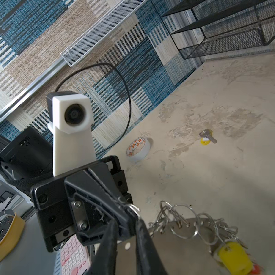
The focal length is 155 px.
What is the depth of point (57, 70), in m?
0.61
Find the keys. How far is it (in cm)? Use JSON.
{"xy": [206, 137], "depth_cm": 38.7}
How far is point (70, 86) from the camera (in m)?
0.67
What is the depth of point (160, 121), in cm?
59.4
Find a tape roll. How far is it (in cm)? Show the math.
Position in the image: (137, 147)
Opposite edges: (129, 158), (148, 139)
Apparent span = √((148 − 129)² + (158 − 139)²) = 27 px
True span ≈ 8.5 cm
Depth = focal length × true span ÷ apparent span = 155 × 8.5 ÷ 27 = 48.8 cm
